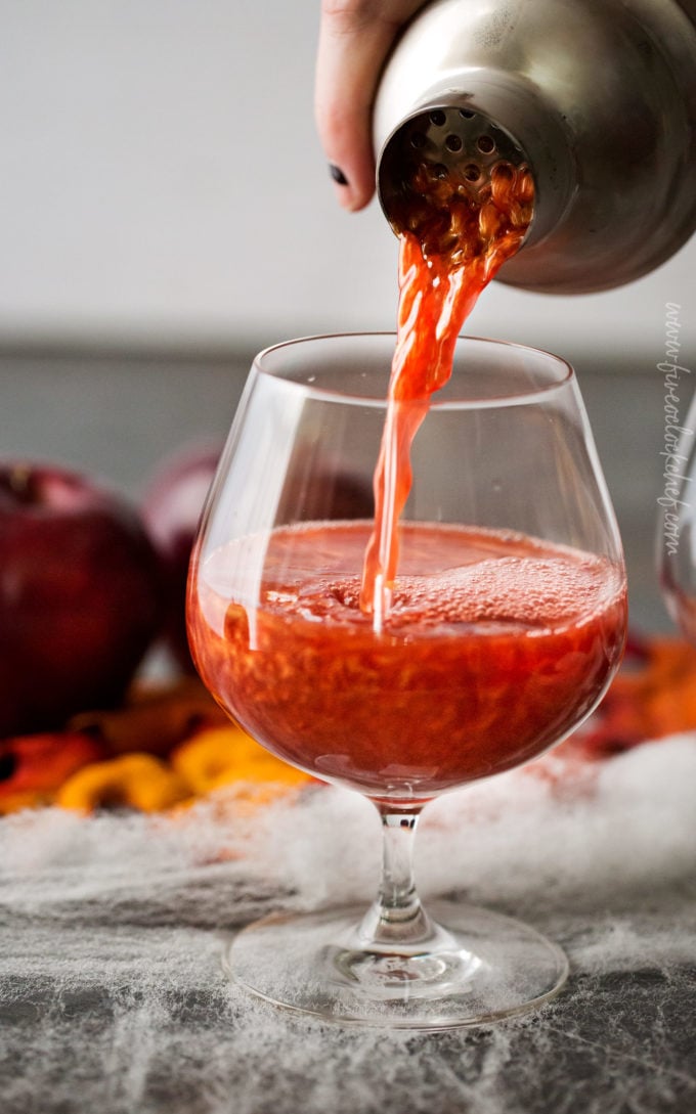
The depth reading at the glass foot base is 477 mm.
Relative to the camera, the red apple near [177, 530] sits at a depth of 684 mm.
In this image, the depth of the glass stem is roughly 492 mm.
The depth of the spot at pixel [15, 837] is 532 mm.
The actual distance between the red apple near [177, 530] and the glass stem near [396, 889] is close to 218 mm.
